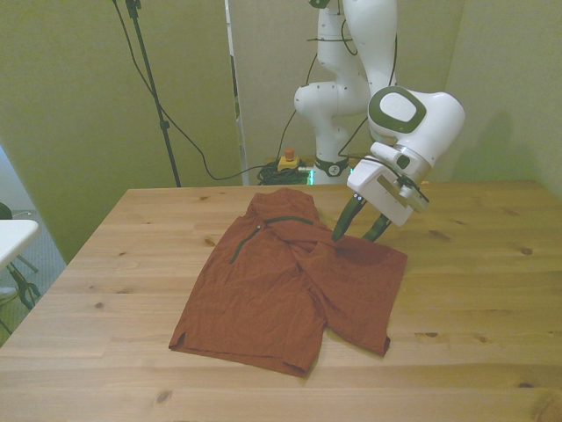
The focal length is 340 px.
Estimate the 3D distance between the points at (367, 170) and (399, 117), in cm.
12.5
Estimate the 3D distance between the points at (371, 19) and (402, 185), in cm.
34.3
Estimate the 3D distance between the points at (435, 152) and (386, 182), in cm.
10.5
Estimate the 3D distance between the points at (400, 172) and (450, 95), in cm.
16.9
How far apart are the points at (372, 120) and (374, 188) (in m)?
0.14
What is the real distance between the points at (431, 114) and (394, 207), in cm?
18.9
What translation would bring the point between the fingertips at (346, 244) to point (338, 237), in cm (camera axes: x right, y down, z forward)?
-2.3, -1.8, -4.0
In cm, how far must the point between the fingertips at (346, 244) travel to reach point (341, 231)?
5.4
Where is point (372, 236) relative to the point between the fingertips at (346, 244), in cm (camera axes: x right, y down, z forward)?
5.8, -1.5, 1.4
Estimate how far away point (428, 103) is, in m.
0.64
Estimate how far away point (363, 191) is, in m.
0.62
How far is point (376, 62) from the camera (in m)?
0.77
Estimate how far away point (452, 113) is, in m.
0.62
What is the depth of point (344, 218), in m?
0.66
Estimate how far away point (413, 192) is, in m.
0.70
